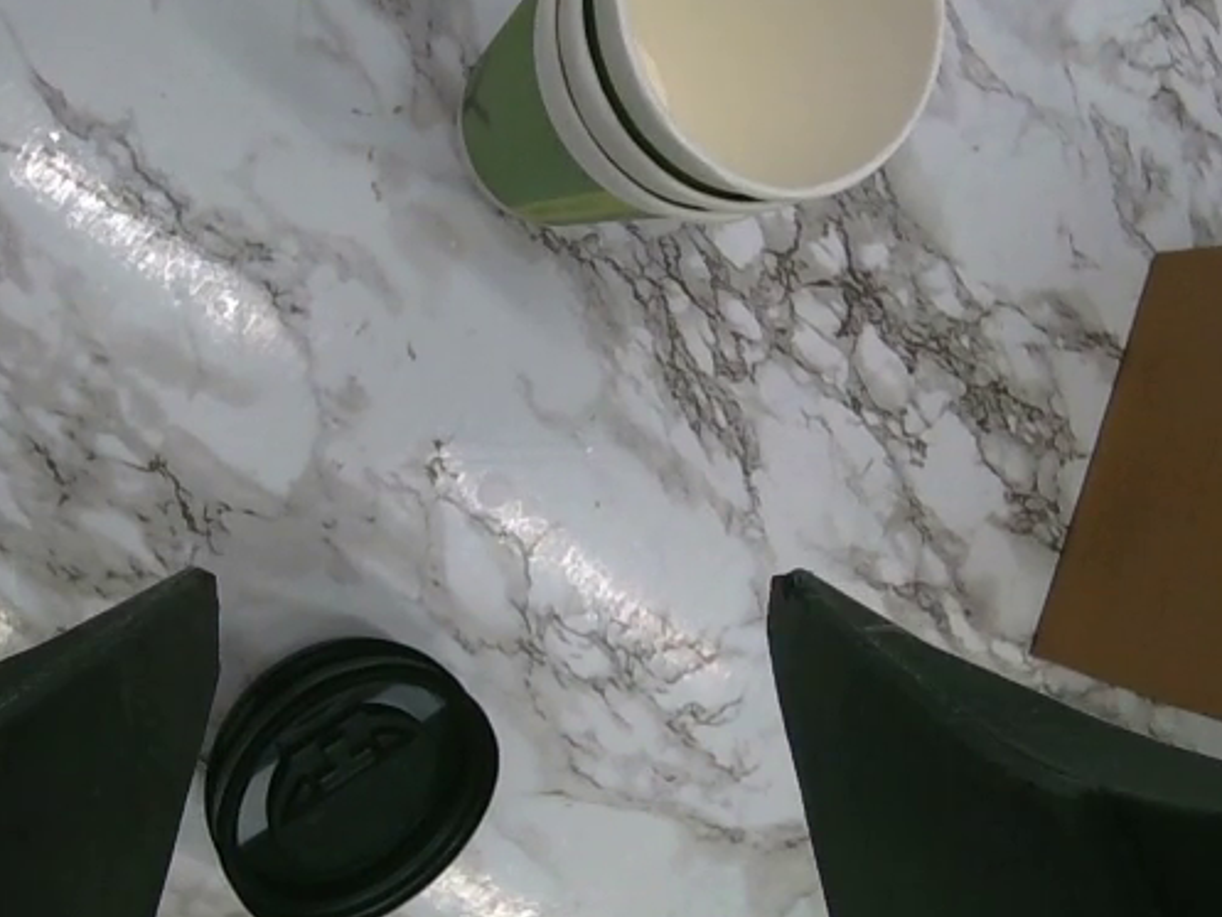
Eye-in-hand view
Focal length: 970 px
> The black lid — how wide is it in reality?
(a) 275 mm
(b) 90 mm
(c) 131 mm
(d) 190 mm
b
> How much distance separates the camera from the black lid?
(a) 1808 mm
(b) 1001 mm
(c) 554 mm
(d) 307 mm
d
